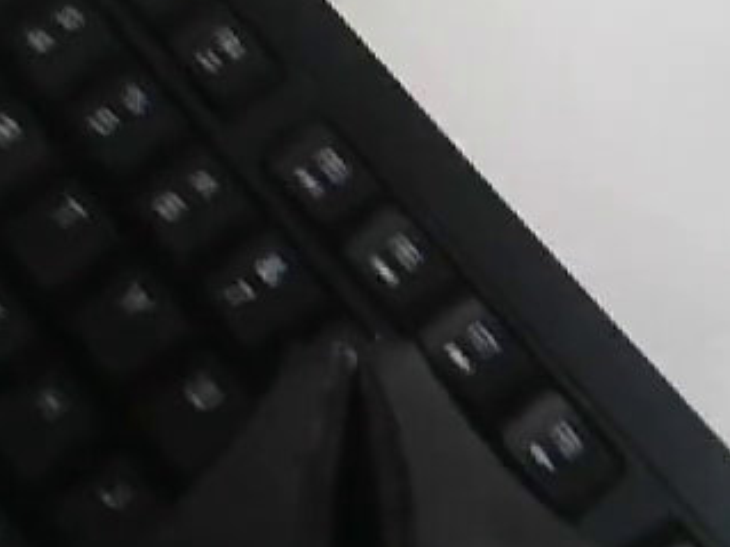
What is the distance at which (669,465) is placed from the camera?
0.168m

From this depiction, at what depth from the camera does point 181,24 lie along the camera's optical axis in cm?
18.2

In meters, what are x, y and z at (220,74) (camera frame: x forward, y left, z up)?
(0.179, 0.023, 0.032)

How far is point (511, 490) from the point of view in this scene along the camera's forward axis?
0.087 metres

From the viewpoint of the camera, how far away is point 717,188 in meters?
0.195

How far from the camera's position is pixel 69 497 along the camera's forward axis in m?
0.169

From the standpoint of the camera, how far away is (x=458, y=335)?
17.1 cm

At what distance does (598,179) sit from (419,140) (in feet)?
0.120

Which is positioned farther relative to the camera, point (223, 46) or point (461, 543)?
point (223, 46)

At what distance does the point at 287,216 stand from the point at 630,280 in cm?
6.0

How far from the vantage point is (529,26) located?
201mm

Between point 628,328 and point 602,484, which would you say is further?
point 628,328

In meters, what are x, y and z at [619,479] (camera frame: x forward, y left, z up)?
(0.167, -0.036, -0.029)

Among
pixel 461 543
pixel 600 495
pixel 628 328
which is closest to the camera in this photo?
pixel 461 543

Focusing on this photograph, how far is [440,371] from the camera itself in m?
0.170

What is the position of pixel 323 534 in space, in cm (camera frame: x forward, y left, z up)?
(8.0, 0.3, -1.8)

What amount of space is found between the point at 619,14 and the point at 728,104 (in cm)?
2.5

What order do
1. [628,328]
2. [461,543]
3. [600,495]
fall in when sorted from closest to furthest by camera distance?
[461,543], [600,495], [628,328]

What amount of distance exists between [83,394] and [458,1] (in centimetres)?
9.5

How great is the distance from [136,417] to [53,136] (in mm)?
47

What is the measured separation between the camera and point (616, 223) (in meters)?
0.194

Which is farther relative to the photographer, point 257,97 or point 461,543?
point 257,97
